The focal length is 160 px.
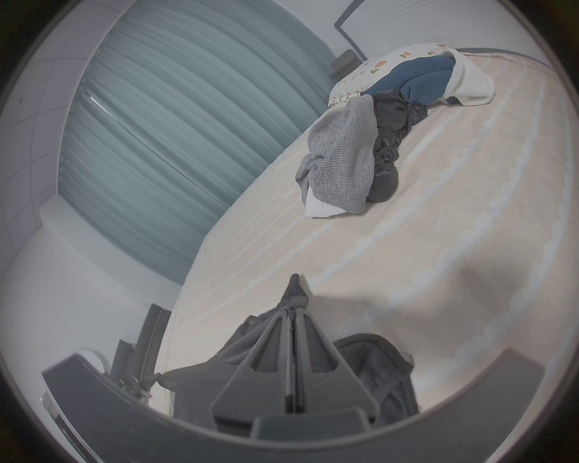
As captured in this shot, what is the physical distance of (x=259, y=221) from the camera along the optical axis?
510 mm

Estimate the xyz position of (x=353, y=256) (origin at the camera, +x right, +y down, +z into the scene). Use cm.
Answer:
(8.2, 3.2, 18.8)

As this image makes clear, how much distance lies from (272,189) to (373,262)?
0.527 metres

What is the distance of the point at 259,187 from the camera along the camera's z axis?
2.833 feet

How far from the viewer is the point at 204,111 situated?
3.351 ft

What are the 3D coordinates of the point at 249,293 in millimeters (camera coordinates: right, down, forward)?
(-82, 127, 308)

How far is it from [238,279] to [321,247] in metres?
0.249

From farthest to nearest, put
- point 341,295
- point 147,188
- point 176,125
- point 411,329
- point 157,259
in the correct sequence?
point 157,259 → point 147,188 → point 176,125 → point 341,295 → point 411,329

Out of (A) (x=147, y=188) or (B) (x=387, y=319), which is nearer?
(B) (x=387, y=319)

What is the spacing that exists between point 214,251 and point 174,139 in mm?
1188

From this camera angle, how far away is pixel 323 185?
20.8 centimetres

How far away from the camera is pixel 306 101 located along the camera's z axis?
3.633 ft

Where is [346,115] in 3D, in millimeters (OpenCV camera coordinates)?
(90, -179, 199)

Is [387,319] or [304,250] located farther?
[304,250]

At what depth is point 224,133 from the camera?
1163 mm

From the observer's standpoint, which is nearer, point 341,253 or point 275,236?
point 341,253

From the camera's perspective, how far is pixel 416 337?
93 millimetres

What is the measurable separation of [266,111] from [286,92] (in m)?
0.231

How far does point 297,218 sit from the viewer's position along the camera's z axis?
342mm

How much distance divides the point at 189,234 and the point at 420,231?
208.0cm

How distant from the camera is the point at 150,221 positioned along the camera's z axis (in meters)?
1.519

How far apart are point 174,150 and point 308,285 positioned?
166.2 cm

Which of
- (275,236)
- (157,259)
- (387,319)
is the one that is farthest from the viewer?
(157,259)
